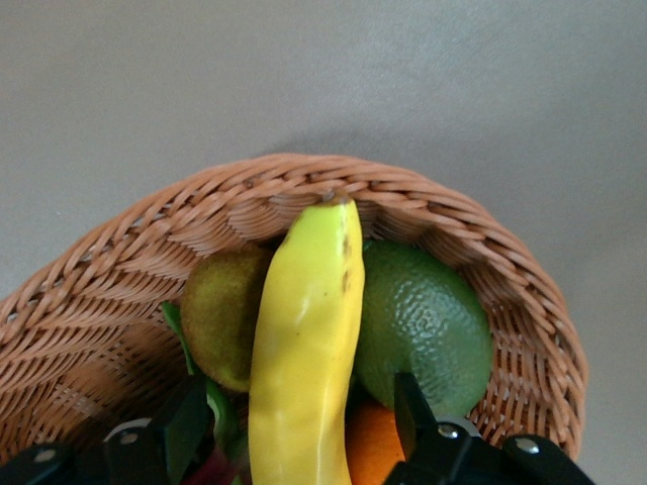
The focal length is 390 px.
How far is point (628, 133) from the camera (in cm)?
21.7
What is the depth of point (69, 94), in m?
0.200
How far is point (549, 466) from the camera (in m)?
0.092
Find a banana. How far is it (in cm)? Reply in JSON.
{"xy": [310, 300], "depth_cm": 13.3}
